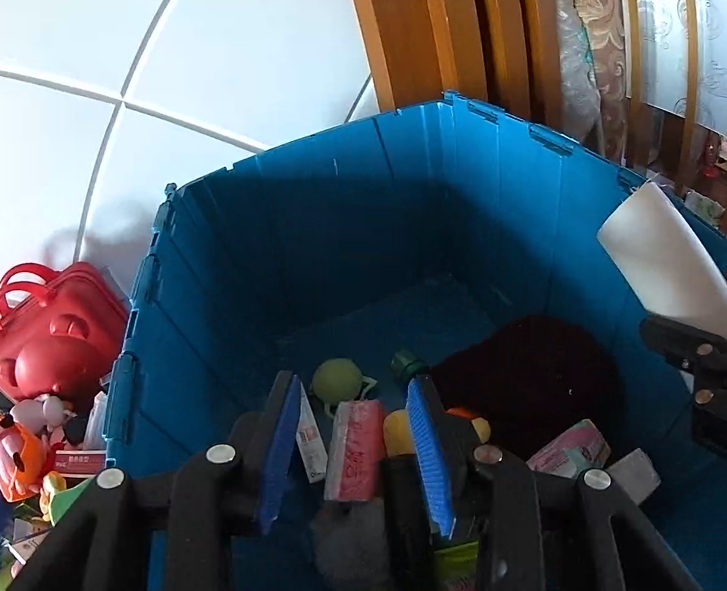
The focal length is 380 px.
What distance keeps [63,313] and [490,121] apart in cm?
64.1

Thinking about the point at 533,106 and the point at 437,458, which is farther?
the point at 533,106

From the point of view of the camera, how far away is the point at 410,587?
9.24 inches

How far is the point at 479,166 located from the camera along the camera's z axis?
16.86 inches

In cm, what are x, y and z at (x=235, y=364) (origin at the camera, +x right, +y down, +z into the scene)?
(-12.9, 7.0, 35.8)

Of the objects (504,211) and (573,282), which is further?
(504,211)

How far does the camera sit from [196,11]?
43.2 centimetres

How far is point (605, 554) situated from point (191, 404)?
0.255 metres

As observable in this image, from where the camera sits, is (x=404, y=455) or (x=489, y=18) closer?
(x=404, y=455)

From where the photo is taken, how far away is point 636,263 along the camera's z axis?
0.452ft

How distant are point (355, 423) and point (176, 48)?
0.614m

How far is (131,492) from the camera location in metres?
0.062

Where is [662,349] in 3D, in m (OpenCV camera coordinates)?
(0.138, 0.025, 0.130)

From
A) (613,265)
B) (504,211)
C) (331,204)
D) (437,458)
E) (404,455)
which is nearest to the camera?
(437,458)

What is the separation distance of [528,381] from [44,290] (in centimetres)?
67.1

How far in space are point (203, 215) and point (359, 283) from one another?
0.257 metres

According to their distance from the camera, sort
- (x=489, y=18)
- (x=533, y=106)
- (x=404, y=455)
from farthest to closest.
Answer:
(x=533, y=106) > (x=489, y=18) > (x=404, y=455)

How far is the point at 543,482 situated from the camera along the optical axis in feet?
0.227

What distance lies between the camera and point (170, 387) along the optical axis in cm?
21.9

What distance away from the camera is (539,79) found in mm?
683

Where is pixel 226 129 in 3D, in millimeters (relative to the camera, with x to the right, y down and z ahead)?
(-238, -290, 576)

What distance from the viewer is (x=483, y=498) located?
0.223ft

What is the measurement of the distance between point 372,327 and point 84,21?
2.282 feet
